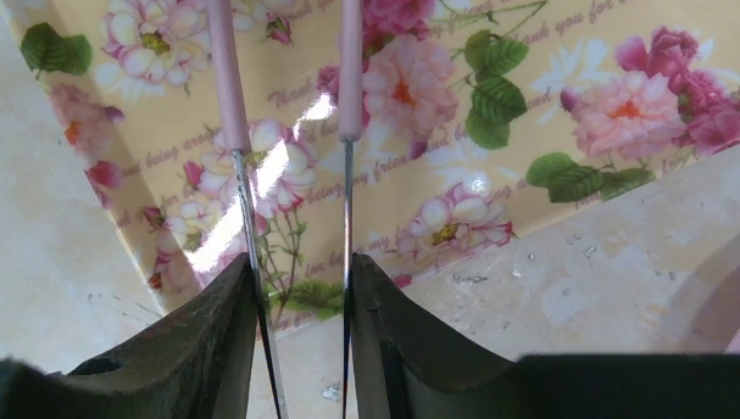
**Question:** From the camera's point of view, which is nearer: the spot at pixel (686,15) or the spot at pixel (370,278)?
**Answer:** spot at pixel (370,278)

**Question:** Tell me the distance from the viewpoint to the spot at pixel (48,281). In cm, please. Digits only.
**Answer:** 18.7

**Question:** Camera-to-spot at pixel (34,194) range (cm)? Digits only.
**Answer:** 18.1

